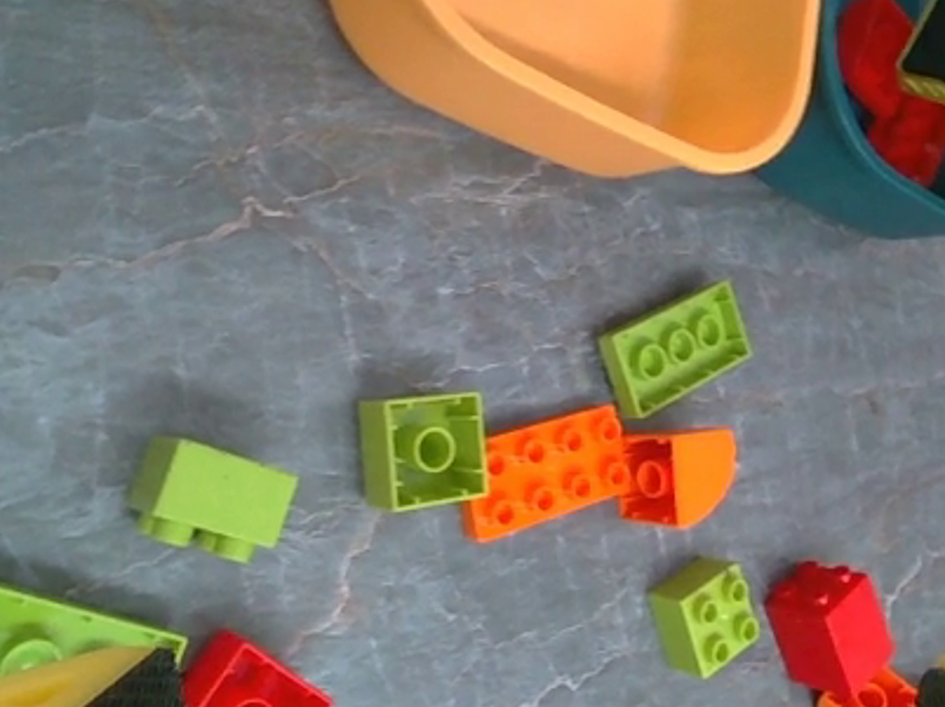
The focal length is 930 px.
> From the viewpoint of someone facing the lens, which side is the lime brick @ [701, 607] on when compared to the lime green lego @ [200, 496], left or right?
left
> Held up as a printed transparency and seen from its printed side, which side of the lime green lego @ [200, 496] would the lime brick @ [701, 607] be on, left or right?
right
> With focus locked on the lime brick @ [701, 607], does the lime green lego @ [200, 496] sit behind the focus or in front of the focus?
in front of the focus
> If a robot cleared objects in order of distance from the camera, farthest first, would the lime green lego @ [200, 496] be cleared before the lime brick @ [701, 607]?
no
